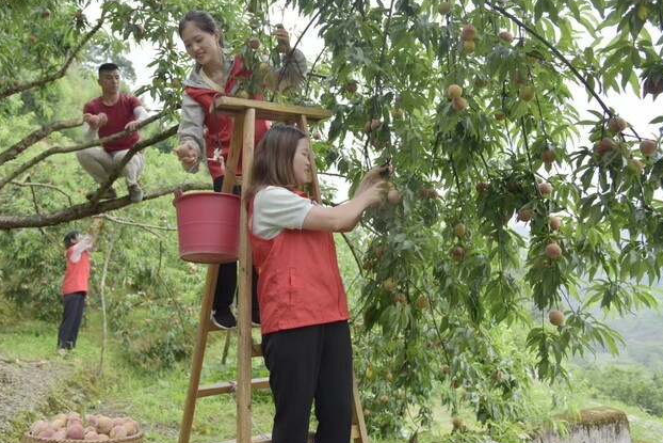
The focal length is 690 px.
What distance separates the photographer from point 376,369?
11.5 ft

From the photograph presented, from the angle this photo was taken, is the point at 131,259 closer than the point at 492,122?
No

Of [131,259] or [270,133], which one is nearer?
[270,133]

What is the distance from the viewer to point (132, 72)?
18.2m

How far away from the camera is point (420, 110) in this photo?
2465mm

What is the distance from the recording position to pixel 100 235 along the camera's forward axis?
7418mm

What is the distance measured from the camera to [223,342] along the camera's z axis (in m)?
9.77

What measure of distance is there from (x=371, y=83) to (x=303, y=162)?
19.4 inches

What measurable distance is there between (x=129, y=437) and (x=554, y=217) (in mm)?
1558

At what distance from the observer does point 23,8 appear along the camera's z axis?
2827 millimetres

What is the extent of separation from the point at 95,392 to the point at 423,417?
331cm

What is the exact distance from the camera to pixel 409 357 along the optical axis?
268cm

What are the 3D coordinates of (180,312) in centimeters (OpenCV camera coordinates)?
(-150, 90, 688)

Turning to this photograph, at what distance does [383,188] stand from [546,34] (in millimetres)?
769

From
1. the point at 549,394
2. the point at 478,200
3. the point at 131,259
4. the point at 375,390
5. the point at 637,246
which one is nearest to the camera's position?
the point at 637,246

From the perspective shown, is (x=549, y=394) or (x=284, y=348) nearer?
(x=284, y=348)

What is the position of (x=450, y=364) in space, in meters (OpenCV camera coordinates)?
(0.48, 0.57, 2.81)

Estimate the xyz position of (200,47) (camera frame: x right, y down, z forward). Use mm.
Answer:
(-467, -621, 2457)

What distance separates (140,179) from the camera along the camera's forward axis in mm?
7014

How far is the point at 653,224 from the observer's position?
189cm

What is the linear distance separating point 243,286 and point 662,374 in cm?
1131

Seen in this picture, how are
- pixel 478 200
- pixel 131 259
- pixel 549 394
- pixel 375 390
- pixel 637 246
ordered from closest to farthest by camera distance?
pixel 637 246 → pixel 478 200 → pixel 375 390 → pixel 549 394 → pixel 131 259

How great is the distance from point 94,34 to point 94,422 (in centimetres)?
316
